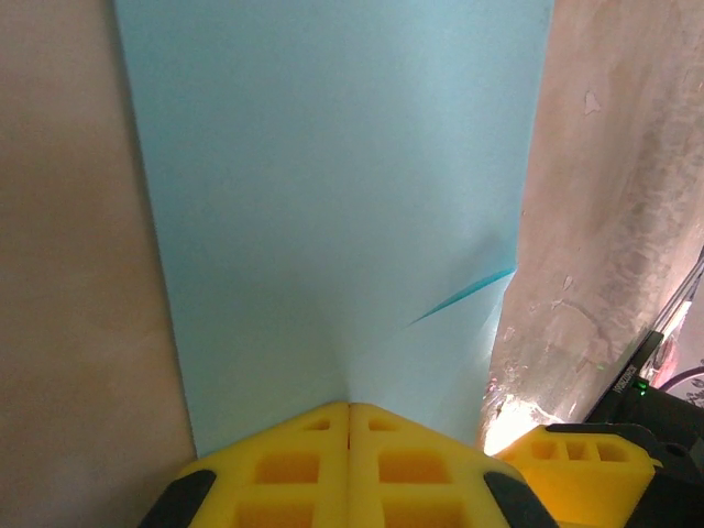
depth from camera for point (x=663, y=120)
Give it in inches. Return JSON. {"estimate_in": 7.9}
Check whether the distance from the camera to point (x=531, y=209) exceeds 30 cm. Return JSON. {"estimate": false}
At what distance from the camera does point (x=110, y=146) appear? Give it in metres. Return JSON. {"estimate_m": 0.047}
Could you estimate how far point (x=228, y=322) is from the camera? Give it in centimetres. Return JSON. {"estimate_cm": 6.6}
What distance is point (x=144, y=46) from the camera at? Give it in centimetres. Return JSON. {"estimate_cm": 4.6}
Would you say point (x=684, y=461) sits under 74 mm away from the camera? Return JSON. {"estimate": false}
